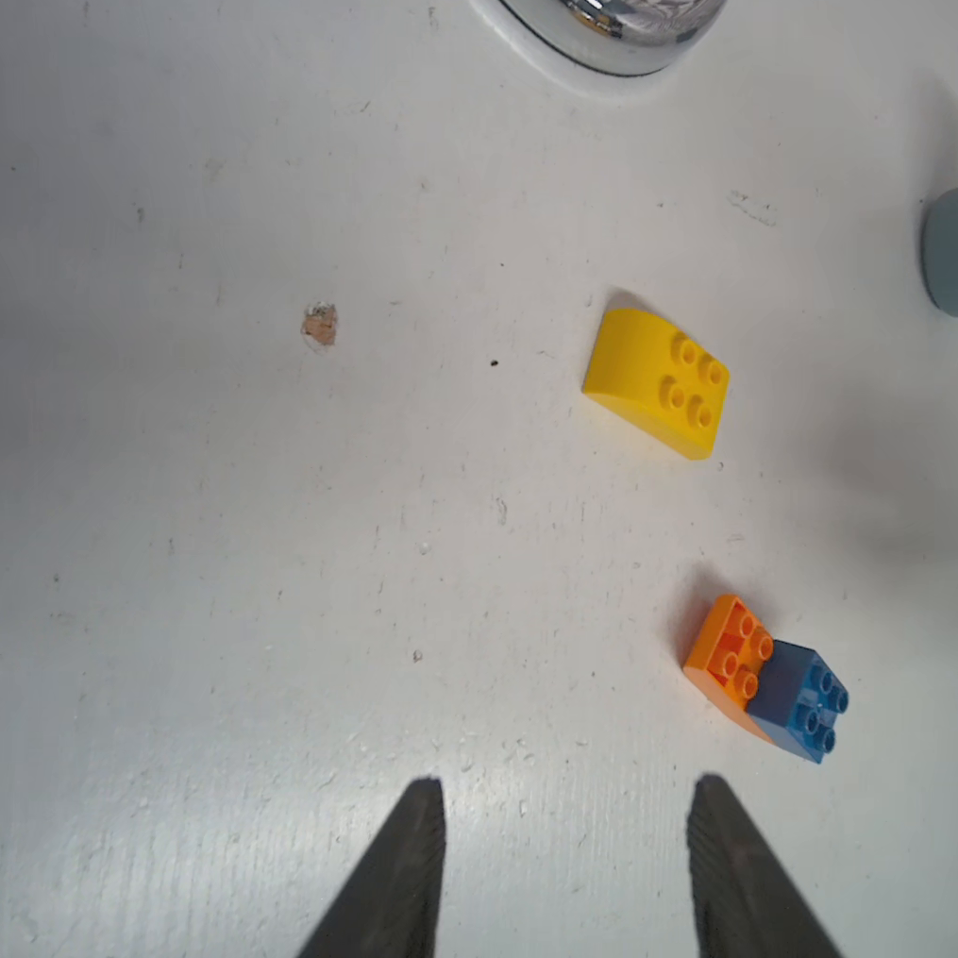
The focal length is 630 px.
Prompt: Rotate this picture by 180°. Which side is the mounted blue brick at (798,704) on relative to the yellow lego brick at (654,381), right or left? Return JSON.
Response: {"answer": "left"}

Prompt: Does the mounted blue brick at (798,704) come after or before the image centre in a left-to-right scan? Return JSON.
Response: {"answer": "after"}

